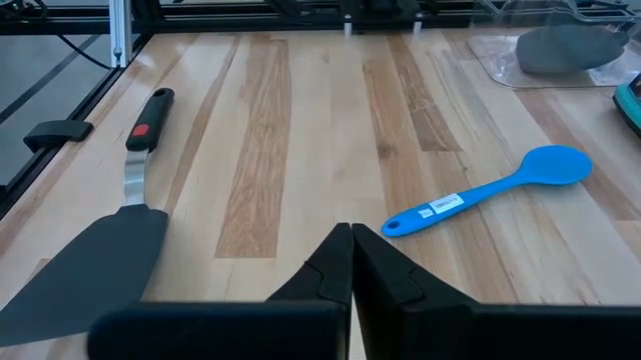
Compared with point column 559, row 81, is point column 97, row 173 farther from the camera? Answer yes or no.
No.
How far away does point column 198, row 64 sit from the point where this was shot?
Close to 0.444 meters.
Could you estimate how far point column 337, row 48 is from the camera?
That's 0.468 meters.
Find the depth of point column 115, row 120.
Approximately 0.358 meters.
What is the distance between point column 337, row 48 and point column 235, row 269, measured point to point?
0.357 meters
Point column 102, row 253 is how far from point column 97, row 173?
It's about 0.116 meters.
Along the viewing direction, how far away is point column 235, row 269?
It's roughly 0.233 meters from the lens.
So is point column 102, row 253 further from the camera than 0.5 meters, would you say? Answer yes or no.
No.
